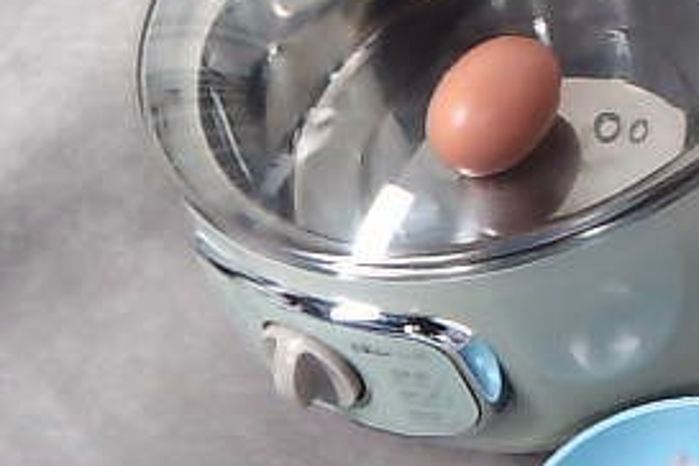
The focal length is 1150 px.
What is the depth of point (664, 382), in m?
0.371
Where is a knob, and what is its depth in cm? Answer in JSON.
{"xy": [308, 369], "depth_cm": 37.5}
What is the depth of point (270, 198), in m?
0.430
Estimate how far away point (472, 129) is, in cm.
41.8
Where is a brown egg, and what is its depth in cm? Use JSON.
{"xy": [498, 98], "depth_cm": 41.5}
